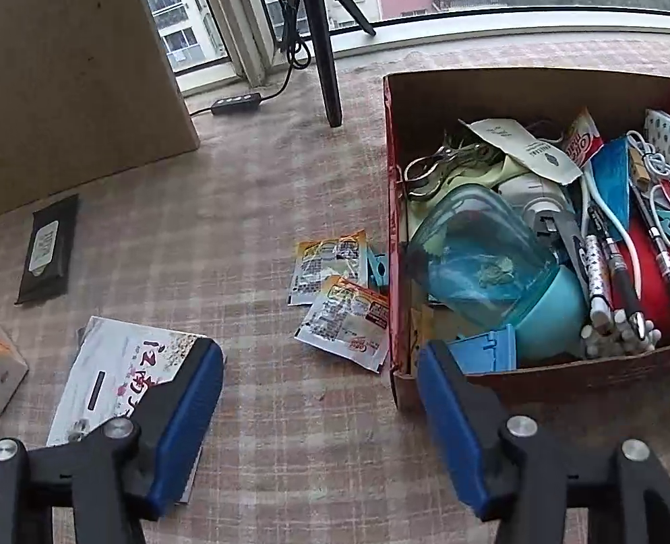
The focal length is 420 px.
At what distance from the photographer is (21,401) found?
0.311 meters

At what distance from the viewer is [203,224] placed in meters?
0.388

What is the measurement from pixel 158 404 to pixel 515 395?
20.4 cm

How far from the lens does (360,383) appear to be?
0.918 ft

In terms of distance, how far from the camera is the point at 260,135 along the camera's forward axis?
0.448 metres

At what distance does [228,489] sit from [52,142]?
0.461m

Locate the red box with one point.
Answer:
(574, 383)

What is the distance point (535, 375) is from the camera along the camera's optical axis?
181 millimetres

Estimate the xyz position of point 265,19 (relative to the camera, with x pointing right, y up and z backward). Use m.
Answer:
(-0.090, 0.335, -0.474)

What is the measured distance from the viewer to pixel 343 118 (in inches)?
17.20

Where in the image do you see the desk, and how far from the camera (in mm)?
[318, 531], 229 mm

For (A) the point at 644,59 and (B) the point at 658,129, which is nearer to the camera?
(B) the point at 658,129

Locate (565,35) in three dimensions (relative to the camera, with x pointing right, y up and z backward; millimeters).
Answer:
(349, 342, -474)

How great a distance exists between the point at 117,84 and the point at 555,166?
1.473ft

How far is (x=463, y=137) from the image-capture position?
0.355 meters

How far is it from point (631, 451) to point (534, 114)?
339 millimetres

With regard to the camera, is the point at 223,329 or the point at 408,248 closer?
the point at 408,248

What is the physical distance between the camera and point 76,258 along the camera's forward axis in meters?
0.400

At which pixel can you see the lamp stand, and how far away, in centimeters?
(318, 46), 38.4 centimeters
